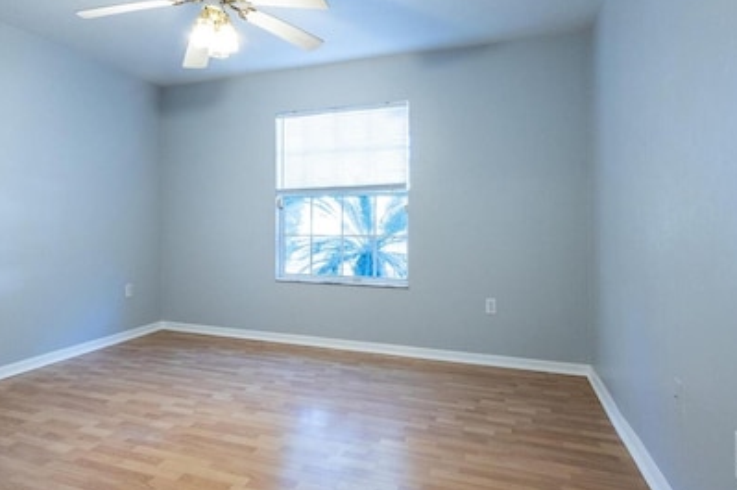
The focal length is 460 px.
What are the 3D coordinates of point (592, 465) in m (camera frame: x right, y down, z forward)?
(0.90, 0.92, 2.17)

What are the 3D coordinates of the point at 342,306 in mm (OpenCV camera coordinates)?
(-258, 510, 3904)

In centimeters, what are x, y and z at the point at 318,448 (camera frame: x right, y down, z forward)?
(-25, 93, 212)

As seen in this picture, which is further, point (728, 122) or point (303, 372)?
point (303, 372)

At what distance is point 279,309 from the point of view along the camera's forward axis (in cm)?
404

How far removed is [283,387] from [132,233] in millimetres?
2182

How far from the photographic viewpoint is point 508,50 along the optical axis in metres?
3.56

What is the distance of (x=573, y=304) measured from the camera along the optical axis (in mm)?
3535

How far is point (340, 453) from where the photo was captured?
2090mm

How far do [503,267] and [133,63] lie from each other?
3400mm

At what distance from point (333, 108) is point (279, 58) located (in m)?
0.60

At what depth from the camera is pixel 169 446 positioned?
6.63 feet

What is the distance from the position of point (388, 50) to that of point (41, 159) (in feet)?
9.06

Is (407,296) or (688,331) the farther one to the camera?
(407,296)

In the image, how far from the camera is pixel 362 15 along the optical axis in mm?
2936

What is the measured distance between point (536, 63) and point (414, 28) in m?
0.95

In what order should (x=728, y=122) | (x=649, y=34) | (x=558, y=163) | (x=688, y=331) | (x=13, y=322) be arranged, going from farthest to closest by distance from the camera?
1. (x=558, y=163)
2. (x=13, y=322)
3. (x=649, y=34)
4. (x=688, y=331)
5. (x=728, y=122)

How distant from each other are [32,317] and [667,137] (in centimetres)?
377

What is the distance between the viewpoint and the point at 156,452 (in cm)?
196

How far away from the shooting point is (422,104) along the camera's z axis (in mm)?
3703

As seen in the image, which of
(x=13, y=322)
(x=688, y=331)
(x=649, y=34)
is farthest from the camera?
(x=13, y=322)

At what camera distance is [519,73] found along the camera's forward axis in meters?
3.55

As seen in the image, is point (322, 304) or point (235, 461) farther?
point (322, 304)
